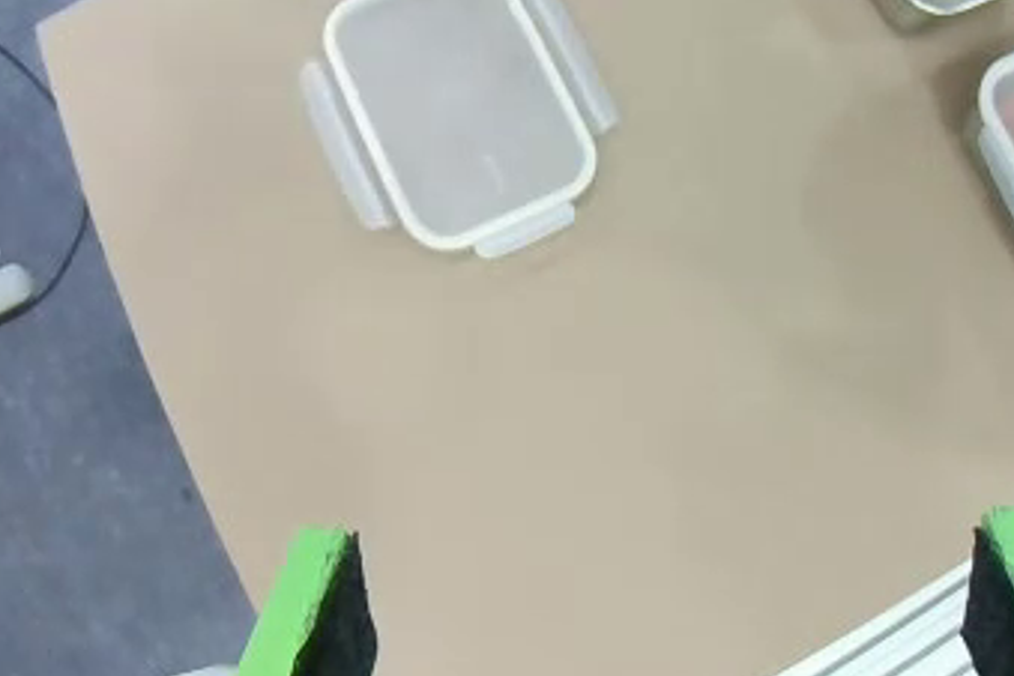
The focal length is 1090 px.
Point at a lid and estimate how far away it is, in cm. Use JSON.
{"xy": [474, 133], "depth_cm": 67.6}
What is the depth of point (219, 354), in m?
0.621
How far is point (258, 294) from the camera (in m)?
0.634
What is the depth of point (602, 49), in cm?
70.9
